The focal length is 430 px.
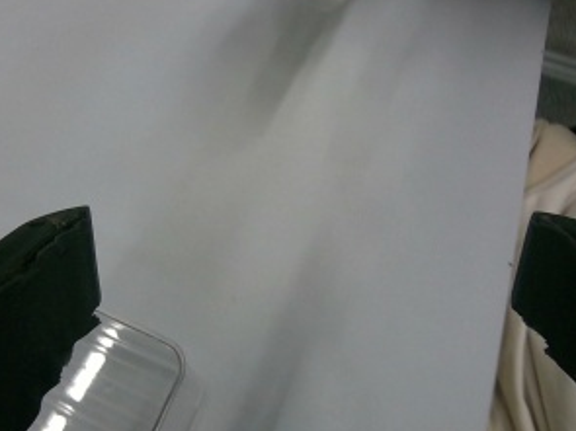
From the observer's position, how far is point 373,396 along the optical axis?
0.749 feet

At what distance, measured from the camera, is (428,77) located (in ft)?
1.11

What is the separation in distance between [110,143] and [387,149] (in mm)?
196

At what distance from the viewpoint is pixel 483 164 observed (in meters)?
0.30

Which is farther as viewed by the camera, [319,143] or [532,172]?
[532,172]

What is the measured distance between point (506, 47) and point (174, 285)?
32.9cm

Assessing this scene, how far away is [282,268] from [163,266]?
2.82 inches

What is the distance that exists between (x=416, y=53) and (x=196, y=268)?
0.822 feet

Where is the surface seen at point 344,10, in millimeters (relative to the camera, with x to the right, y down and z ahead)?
(49, -180, 370)

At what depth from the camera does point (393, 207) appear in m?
0.28

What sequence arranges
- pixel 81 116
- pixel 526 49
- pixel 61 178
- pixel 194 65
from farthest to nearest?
pixel 526 49 > pixel 194 65 > pixel 81 116 > pixel 61 178

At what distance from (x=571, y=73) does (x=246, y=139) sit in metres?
1.33

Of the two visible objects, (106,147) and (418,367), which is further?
(106,147)

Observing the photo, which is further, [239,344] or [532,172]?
[532,172]

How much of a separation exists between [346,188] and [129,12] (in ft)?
0.80

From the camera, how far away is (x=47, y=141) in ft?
0.94

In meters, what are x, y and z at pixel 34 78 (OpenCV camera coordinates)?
(-0.196, -0.105, 0.313)

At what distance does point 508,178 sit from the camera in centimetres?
29.9

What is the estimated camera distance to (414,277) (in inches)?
10.27

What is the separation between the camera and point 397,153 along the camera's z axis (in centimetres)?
30.3

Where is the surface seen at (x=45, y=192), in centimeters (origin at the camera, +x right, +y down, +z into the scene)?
(-15.9, -1.5, 26.9)

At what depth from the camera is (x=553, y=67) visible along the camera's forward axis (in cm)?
126.2

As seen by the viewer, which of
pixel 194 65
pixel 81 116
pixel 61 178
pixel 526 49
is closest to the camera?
pixel 61 178
